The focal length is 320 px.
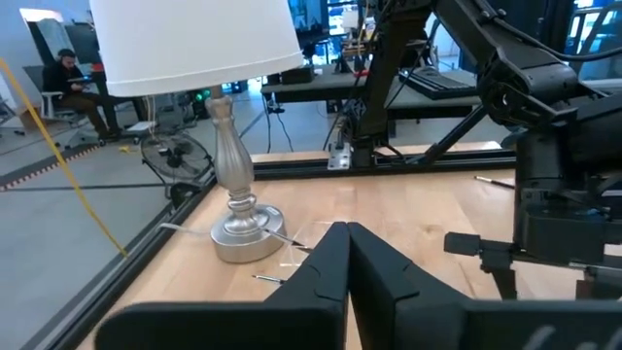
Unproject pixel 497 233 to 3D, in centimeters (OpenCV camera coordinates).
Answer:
(29.3, 8.9, 50.0)

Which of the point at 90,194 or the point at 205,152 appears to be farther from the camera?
the point at 90,194

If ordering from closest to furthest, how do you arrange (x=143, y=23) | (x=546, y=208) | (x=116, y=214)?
(x=546, y=208)
(x=143, y=23)
(x=116, y=214)

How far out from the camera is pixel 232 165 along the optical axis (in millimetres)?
476

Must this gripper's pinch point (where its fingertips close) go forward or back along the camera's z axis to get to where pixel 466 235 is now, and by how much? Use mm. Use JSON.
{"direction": "forward", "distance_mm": 208}

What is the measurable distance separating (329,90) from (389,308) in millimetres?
1090

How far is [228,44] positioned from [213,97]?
0.128m

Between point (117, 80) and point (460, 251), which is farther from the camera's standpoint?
point (117, 80)

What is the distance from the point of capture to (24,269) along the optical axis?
200.9 cm

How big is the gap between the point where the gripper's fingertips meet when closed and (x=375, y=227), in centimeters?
45.6

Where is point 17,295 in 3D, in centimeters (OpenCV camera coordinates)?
(-170.3, 67.1, 179.5)

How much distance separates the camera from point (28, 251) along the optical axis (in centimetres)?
219.1

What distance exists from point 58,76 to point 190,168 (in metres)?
2.973

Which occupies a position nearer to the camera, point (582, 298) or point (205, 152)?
point (582, 298)

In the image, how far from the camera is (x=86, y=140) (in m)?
4.443

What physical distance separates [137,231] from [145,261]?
2.060 meters

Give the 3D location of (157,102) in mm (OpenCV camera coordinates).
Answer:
(-2213, -1077, 4457)

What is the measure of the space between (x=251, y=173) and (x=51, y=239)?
262.7cm

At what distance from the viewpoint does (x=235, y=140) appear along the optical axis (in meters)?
0.477

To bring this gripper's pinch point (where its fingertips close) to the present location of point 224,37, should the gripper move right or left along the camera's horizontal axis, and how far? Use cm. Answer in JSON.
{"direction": "left", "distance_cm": 10.2}

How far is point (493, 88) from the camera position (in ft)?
1.082

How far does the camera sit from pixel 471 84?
1075 millimetres

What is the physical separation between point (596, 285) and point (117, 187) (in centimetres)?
353.7

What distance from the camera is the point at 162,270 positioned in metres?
0.500

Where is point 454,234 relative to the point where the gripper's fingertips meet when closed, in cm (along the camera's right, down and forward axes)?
(13.4, 3.9, 21.2)

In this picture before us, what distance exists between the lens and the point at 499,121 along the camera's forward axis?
0.332m

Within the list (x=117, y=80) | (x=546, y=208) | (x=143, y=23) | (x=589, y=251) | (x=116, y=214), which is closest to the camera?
(x=589, y=251)
